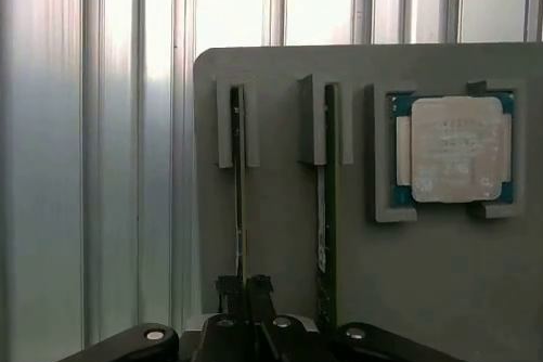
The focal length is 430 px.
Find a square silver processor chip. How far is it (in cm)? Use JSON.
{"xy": [460, 154], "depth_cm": 17.2}
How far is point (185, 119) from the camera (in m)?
0.189
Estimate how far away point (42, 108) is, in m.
0.186
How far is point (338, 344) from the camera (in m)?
0.097
